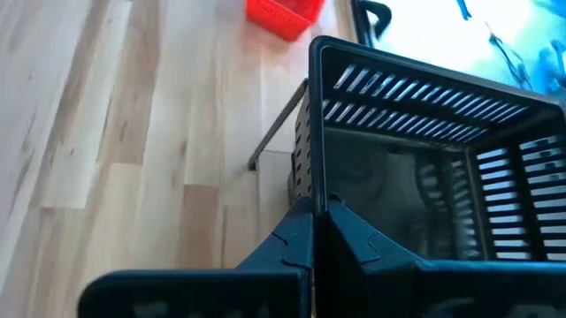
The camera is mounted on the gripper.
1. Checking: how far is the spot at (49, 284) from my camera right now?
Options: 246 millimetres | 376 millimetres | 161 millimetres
246 millimetres
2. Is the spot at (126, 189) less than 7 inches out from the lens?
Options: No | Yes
No
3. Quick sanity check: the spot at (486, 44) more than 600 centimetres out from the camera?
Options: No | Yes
No
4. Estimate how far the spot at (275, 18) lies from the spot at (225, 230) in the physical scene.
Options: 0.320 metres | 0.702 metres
0.320 metres
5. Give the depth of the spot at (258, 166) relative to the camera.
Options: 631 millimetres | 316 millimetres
316 millimetres
